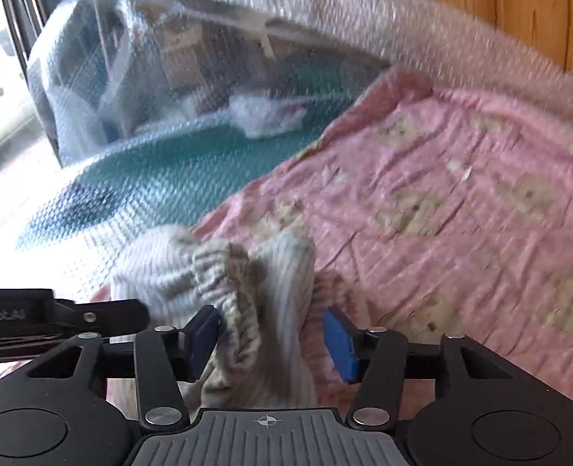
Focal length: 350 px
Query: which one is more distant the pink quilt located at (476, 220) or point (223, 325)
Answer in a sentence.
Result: The pink quilt located at (476, 220) is farther.
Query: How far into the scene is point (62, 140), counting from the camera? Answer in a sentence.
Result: I'd say 0.604 m.
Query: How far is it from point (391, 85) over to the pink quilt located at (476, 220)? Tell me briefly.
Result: 0.217 m or so.
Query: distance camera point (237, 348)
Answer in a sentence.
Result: Point (237, 348) sits about 0.133 m away.
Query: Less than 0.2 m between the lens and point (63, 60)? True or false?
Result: False.
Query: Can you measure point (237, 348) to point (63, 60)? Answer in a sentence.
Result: I'd say 0.632 m.
